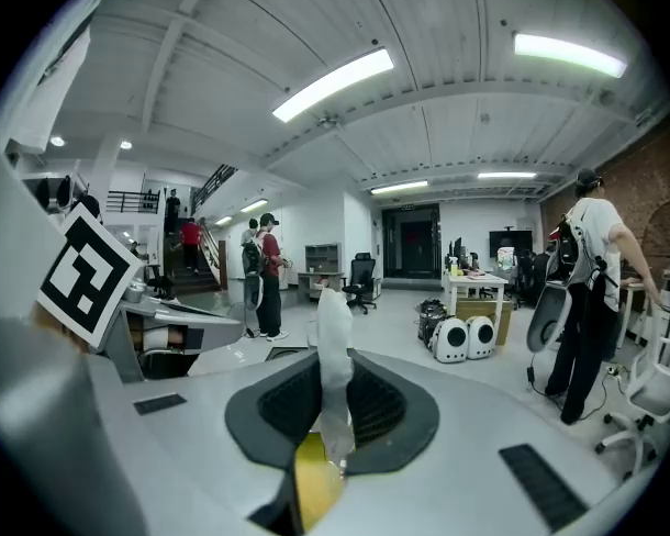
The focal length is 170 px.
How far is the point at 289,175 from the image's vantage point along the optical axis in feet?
9.936

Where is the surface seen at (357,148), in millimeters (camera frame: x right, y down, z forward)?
(372, -1989, 2398)

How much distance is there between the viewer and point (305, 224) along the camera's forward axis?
11.987ft

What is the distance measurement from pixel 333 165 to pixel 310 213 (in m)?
1.149

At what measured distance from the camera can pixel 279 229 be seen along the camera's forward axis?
161.89 inches

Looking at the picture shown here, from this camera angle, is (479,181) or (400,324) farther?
(479,181)

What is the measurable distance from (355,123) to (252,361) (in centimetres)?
288.5

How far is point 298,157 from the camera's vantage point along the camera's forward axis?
259.5 cm

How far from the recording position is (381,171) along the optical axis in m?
3.159

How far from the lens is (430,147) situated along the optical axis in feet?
7.149

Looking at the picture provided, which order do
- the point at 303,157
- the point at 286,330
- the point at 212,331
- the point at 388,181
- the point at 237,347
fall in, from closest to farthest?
the point at 212,331 → the point at 237,347 → the point at 286,330 → the point at 303,157 → the point at 388,181

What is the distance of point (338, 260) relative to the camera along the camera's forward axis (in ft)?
10.662

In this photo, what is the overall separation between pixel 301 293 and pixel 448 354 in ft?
9.654

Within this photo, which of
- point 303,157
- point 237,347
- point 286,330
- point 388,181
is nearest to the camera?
point 237,347

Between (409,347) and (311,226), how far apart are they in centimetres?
296.6

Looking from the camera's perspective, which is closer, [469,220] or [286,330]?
[286,330]

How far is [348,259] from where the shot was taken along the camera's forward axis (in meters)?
3.336

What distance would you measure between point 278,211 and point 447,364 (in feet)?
14.814

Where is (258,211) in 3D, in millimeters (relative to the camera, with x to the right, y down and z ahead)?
(-2287, -1692, 4570)

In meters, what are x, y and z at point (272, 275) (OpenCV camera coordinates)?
(-0.726, 0.084, 1.871)

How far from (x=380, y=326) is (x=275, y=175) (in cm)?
314.6

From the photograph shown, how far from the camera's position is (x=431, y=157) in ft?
8.058

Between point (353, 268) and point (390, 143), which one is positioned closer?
point (390, 143)
